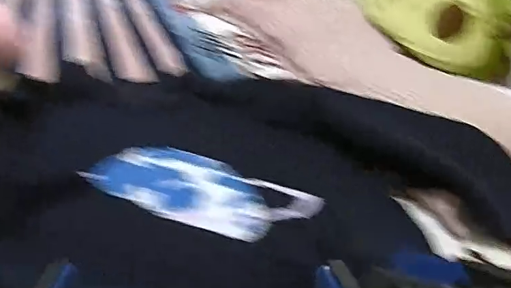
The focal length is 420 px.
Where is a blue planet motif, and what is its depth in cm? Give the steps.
Pixel: (199, 190)
Edges: (99, 162), (288, 219)
Apparent size = sqrt((288 - 99)^2 + (219 - 162)^2) = 197 px
Real size: about 17.8 cm
Distance = focal length * real size / apparent size = 420 * 17.8 / 197 = 37.9 cm
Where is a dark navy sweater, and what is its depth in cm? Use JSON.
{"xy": [37, 188], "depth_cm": 31.3}
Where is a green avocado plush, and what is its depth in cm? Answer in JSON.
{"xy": [445, 24], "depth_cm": 67.4}
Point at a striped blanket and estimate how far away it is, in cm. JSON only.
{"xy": [98, 16], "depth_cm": 76.9}
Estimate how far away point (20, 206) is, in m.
0.297
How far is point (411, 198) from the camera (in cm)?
45.2
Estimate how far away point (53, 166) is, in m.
0.354
